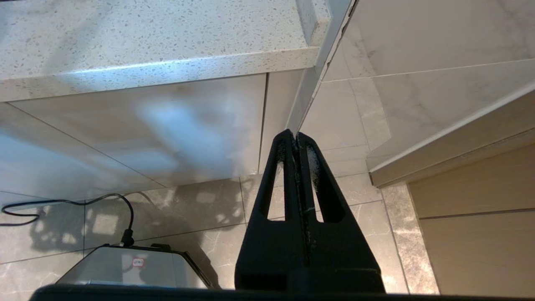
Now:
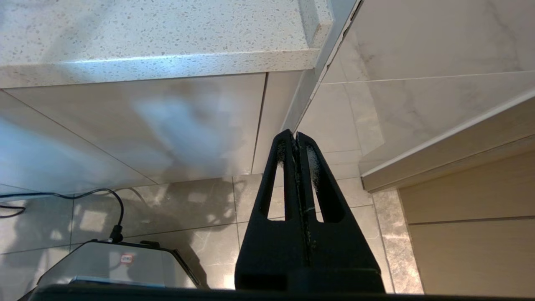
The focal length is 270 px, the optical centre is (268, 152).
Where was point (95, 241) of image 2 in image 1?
[107, 245]
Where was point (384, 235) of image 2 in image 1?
[395, 230]
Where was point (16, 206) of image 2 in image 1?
[30, 214]
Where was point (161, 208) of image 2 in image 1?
[170, 211]
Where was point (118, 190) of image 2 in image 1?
[127, 195]
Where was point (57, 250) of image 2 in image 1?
[71, 254]
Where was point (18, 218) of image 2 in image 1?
[33, 225]
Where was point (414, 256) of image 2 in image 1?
[427, 251]
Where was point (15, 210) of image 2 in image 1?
[29, 218]
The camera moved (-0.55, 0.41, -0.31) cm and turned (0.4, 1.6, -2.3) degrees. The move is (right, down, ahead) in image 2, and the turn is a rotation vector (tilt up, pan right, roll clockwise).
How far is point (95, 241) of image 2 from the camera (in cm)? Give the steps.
Match in image 1: (107, 245)
Lens distortion: small
Without the rotation = (107, 245) rotated by (-0.4, -1.6, 2.3) degrees = (92, 242)
Parallax in x = 92 − 95 = -3 px, too small to triangulate
Depth by eye ≈ 84.8 cm
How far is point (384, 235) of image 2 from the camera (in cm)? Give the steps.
Match in image 1: (395, 230)
Lens distortion: small
Without the rotation = (395, 230) rotated by (-0.4, -1.6, 2.3) degrees = (383, 236)
Parallax in x = 383 − 384 = -1 px, too small to triangulate
Depth by eye ≈ 120.2 cm
